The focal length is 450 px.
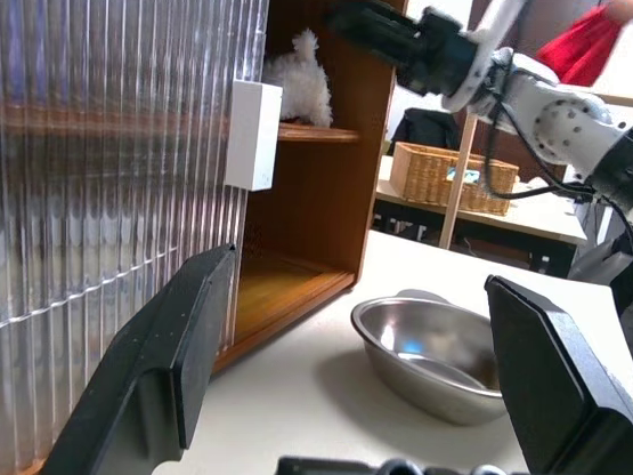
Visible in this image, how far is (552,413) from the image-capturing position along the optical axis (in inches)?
2.96

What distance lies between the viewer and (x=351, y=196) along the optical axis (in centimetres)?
48.0

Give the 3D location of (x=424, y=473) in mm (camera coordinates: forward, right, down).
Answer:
(60, 15, 32)

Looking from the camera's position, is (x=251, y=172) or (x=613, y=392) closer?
(x=613, y=392)

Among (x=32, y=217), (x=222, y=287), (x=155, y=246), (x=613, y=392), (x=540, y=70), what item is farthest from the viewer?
(x=540, y=70)

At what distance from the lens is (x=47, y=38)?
16.4 cm

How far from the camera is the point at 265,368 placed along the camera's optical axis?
1.133 ft

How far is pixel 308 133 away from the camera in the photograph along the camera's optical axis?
362mm

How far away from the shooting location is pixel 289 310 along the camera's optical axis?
1.301ft

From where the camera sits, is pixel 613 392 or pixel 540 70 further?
pixel 540 70

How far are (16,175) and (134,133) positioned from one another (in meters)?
0.054

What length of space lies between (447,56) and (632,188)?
165mm

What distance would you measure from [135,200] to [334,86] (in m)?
0.291

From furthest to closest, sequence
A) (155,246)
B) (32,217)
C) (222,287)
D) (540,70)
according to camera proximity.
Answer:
(540,70), (155,246), (32,217), (222,287)

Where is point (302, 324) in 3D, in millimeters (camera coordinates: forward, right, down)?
(418, -12, 81)

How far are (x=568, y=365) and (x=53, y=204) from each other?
0.185m

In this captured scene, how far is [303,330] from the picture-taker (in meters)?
0.407

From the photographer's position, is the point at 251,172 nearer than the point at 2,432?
No

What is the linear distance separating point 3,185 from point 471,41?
30.8 cm

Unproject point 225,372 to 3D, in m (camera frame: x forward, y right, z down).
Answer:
(0.332, -0.067, 0.099)

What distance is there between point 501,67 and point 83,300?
0.325 meters

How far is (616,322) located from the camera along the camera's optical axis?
0.554m

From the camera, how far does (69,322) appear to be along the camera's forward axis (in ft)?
0.654
